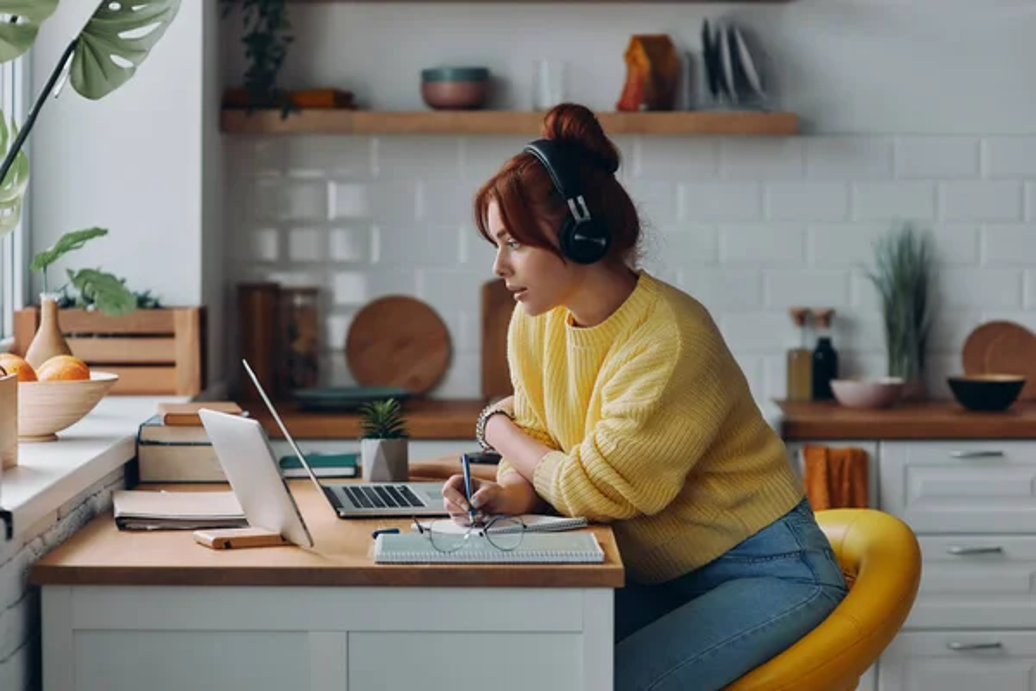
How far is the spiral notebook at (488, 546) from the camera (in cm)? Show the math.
Endpoints: (372, 546), (602, 548)
True span ~ 35.1 cm
Span in the image = sqrt((602 - 372)**2 + (548 - 546)**2) = 230 px
Focal length ~ 1520 px
Depth = focal length * true span / span in the image = 1520 * 35.1 / 230 = 232.0 cm
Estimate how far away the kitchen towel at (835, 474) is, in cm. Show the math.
Endpoints: (803, 477), (868, 477)
True span ~ 17.7 cm
Span in the image = 868 - 803 = 65 px
Depth = focal length * true span / span in the image = 1520 * 17.7 / 65 = 413.9 cm
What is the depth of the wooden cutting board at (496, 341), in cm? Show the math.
Endpoints: (496, 278), (496, 399)
True span ~ 37.1 cm
Span in the image = 399 - 278 = 121 px
Depth = focal length * true span / span in the image = 1520 * 37.1 / 121 = 466.0 cm
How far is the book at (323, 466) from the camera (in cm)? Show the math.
Endpoints: (279, 464), (358, 464)
True span ~ 16.5 cm
Span in the image = 358 - 279 = 79 px
Depth = focal length * true span / span in the image = 1520 * 16.5 / 79 = 317.5 cm
